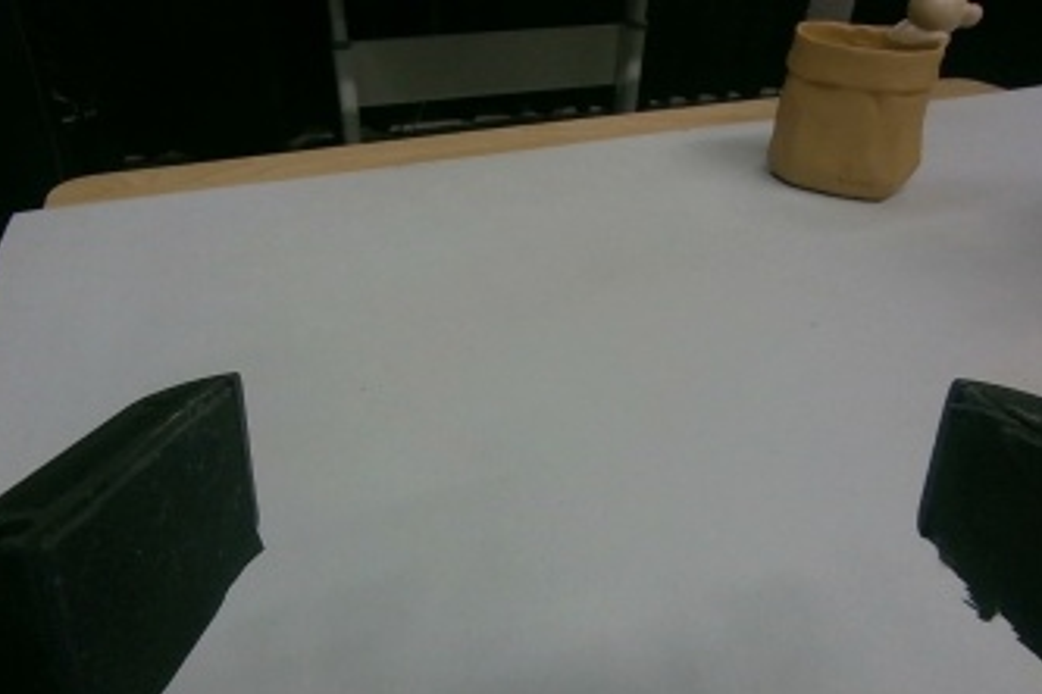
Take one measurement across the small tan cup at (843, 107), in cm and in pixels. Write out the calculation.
True span ≈ 7.3 cm
Endpoints: (783, 94), (921, 124)
Apparent span = √((921 − 783)² + (124 − 94)²) = 141 px
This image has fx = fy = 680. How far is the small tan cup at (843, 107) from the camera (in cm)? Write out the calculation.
Depth = focal length × true span / apparent span = 680 × 7.3 / 141 = 35.2 cm
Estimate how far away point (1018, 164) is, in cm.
43.5
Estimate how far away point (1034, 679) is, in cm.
16.4
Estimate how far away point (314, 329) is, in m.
0.274
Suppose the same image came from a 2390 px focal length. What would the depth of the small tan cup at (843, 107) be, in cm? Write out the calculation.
Depth = focal length × true span / apparent span = 2390 × 7.3 / 141 = 123.7 cm
